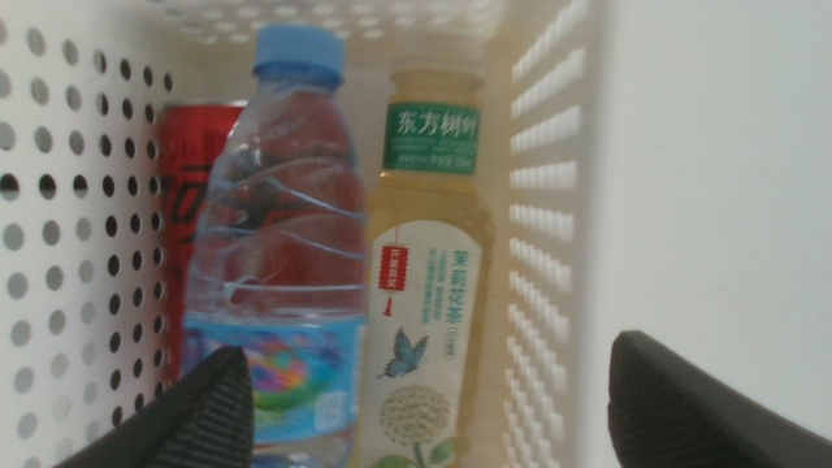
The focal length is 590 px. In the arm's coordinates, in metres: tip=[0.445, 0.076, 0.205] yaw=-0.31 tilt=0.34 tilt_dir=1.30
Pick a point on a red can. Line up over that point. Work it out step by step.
Red can: at (193, 195)
Going straight down, the gripper lands at: (432, 307)
Offset right in the picture ≈ -0.097 m
Offset up in the picture ≈ 0.048 m
Picture right, in the arm's axes = (cos(yaw), sin(yaw)) = (cos(-0.31), sin(-0.31)) = (0.952, -0.305)
Picture up, in the arm's axes = (-sin(yaw), cos(yaw)) = (0.305, 0.952)
Move = offset right · picture right + offset up · picture up = -0.097 · (0.952, -0.305) + 0.048 · (0.305, 0.952) = (-0.078, 0.075) m
New position = tip + move = (0.445, 0.076) + (-0.078, 0.075) = (0.367, 0.151) m
Length of the move = √((-0.078)² + 0.075²) = 0.108 m
Already lined up (within 0.02 m)? 0.108 ≥ 0.02, so no
